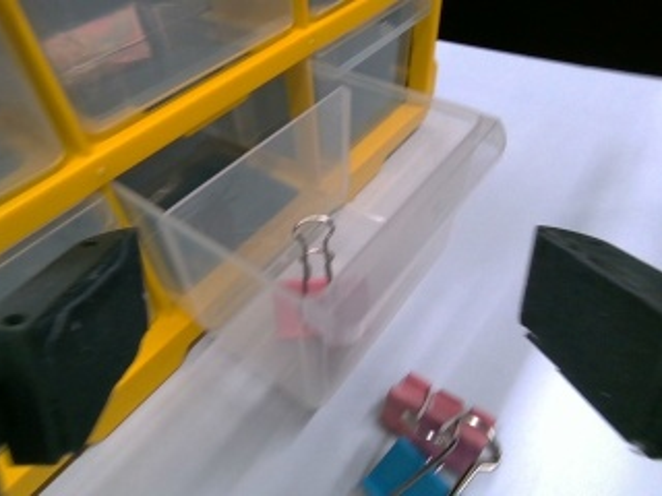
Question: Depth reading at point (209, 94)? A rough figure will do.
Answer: 18 cm

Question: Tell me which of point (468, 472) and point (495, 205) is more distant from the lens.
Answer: Point (495, 205)

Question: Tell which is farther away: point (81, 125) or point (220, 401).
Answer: Point (220, 401)

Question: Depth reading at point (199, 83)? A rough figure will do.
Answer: 18 cm

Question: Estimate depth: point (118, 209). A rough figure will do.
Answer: 16 cm

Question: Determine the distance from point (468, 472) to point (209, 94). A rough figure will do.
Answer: 18 cm

